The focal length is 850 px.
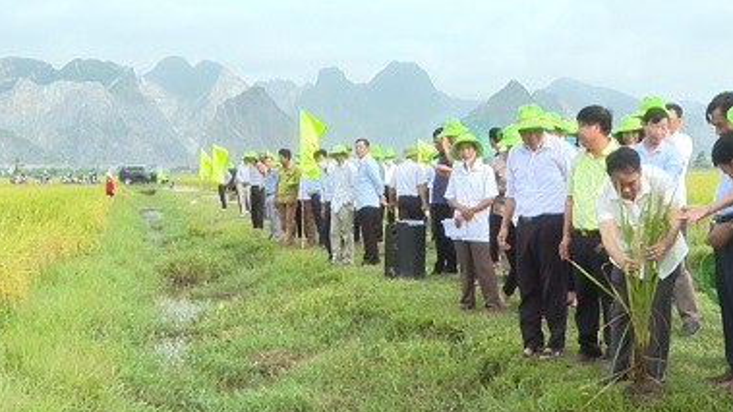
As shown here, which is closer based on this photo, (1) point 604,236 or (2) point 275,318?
(1) point 604,236

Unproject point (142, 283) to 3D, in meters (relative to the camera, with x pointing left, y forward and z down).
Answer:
(2.70, 10.84, 0.94)

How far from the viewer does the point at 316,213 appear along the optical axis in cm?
1411

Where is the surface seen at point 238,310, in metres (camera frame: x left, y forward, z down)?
(1.18, 8.27, 0.98)

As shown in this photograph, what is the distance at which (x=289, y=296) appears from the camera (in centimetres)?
872

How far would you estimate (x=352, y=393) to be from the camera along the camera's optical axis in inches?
205

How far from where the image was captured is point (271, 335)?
6993 millimetres

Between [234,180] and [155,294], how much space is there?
17.5 meters

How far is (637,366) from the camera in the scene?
4371 mm

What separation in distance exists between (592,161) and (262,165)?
1340 centimetres

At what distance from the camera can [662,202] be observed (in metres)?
4.21

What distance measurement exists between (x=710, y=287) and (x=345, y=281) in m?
4.57

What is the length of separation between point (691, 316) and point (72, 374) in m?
4.35

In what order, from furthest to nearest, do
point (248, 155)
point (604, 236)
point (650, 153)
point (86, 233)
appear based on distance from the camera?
point (248, 155) > point (86, 233) > point (650, 153) > point (604, 236)

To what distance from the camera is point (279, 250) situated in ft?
42.3

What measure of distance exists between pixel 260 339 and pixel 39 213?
9573 mm

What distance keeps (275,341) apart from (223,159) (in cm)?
2039

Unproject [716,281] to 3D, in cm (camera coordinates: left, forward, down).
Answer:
(-212, 493, 46)

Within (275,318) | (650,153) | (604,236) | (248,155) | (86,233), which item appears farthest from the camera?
(248,155)

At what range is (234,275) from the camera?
11.4m

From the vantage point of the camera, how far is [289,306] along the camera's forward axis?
26.1ft

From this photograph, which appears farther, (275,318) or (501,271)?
(501,271)

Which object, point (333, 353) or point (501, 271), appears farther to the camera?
point (501, 271)
